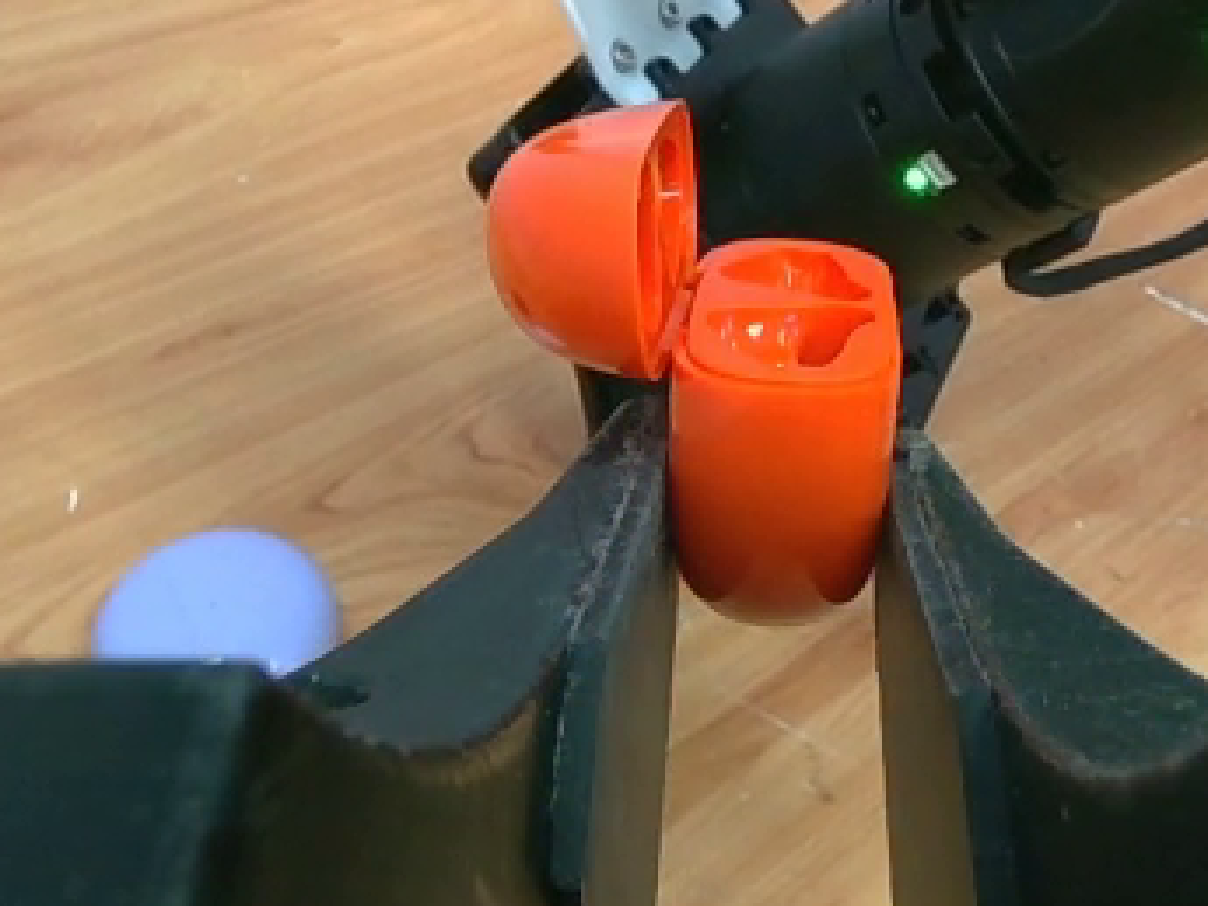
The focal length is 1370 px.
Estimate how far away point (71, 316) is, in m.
0.368
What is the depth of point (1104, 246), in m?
0.455
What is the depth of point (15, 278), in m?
0.375
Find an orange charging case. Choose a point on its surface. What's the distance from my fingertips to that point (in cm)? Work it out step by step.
Where the fingertips would meet: at (778, 448), depth ≈ 14.9 cm
Orange charging case: at (775, 337), depth ≈ 12.1 cm
Ahead = object depth - fingertip depth = 12.1 - 14.9 = -2.8 cm
Right of the fingertips ≈ 0.0 cm
Down from the fingertips ≈ -1.3 cm
Distance = √(ahead² + right² + down²) = √((-2.8)² + 0.0² + (-1.3)²) = 3.1 cm
